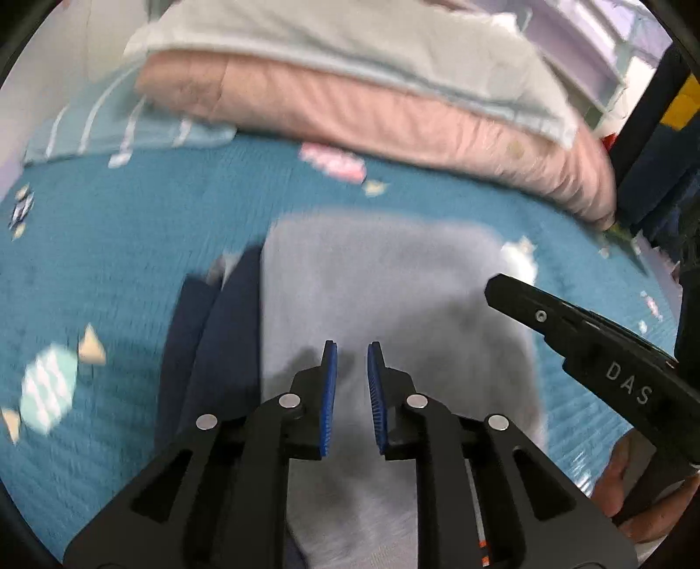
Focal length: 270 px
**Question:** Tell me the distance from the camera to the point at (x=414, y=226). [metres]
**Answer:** roughly 0.185m

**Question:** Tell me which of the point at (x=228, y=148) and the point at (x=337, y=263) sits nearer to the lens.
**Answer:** the point at (x=337, y=263)

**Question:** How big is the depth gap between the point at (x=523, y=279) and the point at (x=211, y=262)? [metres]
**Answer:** roughly 0.088m

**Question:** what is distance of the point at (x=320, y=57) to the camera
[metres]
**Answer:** roughly 0.252m

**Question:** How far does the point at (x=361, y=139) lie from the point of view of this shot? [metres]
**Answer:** roughly 0.332m

